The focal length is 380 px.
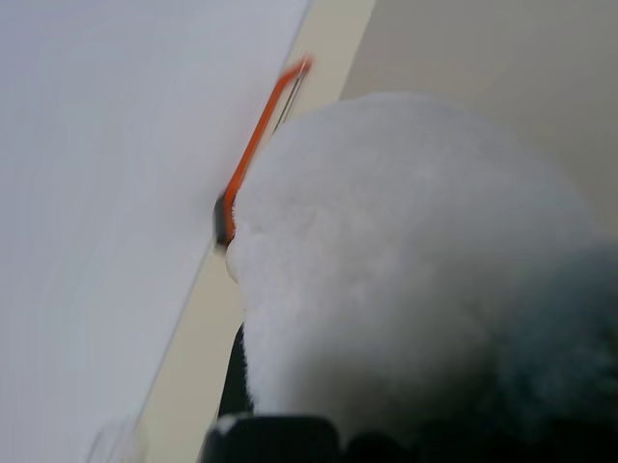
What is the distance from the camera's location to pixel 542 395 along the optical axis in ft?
0.206

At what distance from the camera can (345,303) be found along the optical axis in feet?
0.245

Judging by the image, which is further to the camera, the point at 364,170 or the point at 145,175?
the point at 145,175

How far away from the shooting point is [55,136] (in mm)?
408

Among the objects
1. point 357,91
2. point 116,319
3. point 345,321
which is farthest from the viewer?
point 116,319

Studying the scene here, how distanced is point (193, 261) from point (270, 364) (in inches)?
19.42

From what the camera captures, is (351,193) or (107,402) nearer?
(351,193)

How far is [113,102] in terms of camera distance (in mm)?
424

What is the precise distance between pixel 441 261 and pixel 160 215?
1.558ft

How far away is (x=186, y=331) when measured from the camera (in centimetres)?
56.5

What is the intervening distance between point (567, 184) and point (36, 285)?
0.529 metres

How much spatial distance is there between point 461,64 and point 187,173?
360 millimetres

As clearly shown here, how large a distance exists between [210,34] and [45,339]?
1.409 feet

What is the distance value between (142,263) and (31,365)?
18.5cm

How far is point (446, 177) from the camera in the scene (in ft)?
0.287

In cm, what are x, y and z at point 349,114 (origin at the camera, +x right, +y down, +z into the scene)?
(1.1, -3.2, 10.3)

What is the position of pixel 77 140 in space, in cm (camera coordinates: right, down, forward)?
(-25.7, -10.4, 41.9)

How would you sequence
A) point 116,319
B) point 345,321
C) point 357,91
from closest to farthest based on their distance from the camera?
point 345,321 → point 357,91 → point 116,319

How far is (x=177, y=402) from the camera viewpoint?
513 mm

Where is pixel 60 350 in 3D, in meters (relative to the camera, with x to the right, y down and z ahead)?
(-0.322, 0.153, 0.488)

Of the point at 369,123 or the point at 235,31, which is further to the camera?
the point at 235,31

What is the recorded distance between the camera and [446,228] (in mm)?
80

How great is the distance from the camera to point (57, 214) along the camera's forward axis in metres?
0.434
